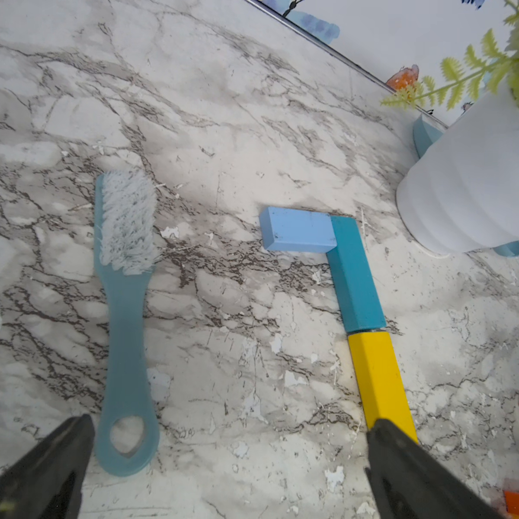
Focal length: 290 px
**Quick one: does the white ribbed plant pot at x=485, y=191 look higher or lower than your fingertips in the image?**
higher

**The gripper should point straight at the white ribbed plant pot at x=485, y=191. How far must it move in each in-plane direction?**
right: 0.207 meters, up: 0.032 meters

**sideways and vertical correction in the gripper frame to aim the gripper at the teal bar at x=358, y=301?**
right: 0.102 meters, down: 0.037 meters

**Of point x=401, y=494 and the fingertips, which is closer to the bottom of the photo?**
point x=401, y=494

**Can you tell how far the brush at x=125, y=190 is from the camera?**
~0.183 meters

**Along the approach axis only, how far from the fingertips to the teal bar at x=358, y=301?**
~0.126 meters

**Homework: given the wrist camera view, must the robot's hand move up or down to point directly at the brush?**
up

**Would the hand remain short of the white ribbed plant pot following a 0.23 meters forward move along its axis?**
no

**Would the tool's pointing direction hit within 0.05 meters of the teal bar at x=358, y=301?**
no

